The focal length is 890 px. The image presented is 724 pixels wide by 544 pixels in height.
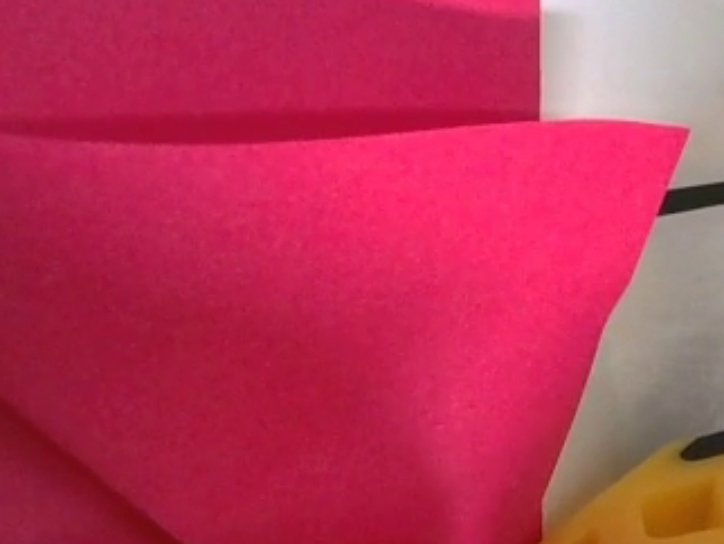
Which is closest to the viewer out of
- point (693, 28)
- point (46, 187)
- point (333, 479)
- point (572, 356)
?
point (46, 187)

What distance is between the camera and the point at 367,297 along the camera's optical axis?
8.4 cm

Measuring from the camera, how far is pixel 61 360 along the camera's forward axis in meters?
0.070

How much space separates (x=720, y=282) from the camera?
0.152m

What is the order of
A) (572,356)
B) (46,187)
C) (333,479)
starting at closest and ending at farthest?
(46,187), (333,479), (572,356)

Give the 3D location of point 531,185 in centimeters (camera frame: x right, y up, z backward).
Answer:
(1.9, 1.0, -9.7)

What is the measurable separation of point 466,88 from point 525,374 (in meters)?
0.034

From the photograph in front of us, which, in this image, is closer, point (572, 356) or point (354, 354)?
point (354, 354)

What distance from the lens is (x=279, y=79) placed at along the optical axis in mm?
86

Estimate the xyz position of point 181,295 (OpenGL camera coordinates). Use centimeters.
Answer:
(-1.4, -0.2, -7.3)

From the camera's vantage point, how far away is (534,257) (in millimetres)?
99

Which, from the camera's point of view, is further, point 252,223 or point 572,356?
point 572,356

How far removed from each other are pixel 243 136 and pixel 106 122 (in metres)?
0.013

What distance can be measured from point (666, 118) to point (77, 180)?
96 millimetres

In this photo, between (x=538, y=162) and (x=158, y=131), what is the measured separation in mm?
41

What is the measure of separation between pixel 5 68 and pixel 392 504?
0.054m

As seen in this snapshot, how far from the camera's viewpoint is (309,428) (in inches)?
3.32

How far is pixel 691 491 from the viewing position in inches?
4.57

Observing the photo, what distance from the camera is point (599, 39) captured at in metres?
0.120

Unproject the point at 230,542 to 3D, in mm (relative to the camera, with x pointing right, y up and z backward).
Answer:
(-12, -24, -82)

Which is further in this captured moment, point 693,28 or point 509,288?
point 693,28

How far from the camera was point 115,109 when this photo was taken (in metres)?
0.076
